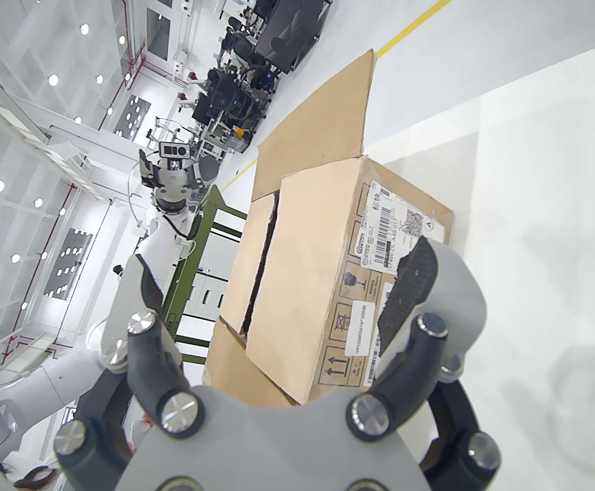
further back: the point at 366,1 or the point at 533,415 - The point at 366,1
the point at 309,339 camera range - 22.3 centimetres
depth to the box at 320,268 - 23.8 centimetres
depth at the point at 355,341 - 22.9 centimetres
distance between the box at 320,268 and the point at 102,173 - 690.3 centimetres
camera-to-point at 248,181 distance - 314.1 centimetres
